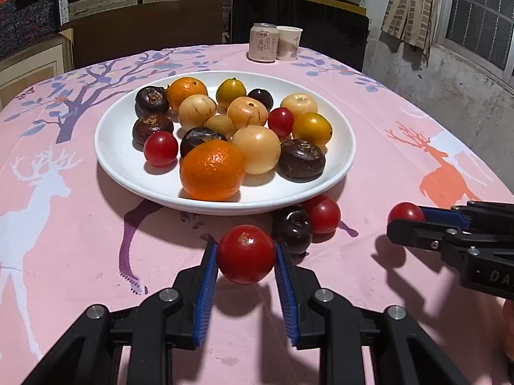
1. Which way does the red tomato at pixel x=245, y=256 have to go in the picture to reach the white plate at pixel x=265, y=192? Up or down?
A: up
B: down
A
2. quick one: in the image, would the small dark round fruit at pixel x=302, y=160 go down or up to get to the red tomato at pixel x=245, y=256?
A: down
B: up
A
3. To get to the red tomato at pixel x=245, y=256, which way along the depth axis does the small dark round fruit at pixel x=302, y=160 move, closer to the camera or farther from it?
A: farther
B: closer
B
4. If the robot picked up the red tomato at pixel x=245, y=256 and set it down at the white plate at pixel x=265, y=192, would the object move farther from the camera or closer to the camera?
A: farther
B: closer
A
5. Is the gripper opening of 1 centimetre too narrow to fit around the red tomato at pixel x=245, y=256?
A: No
B: Yes
B
6. Is the small dark round fruit at pixel x=302, y=160 too wide to fit between gripper fingers opened all the way to 2 centimetres?
A: Yes
B: No
A
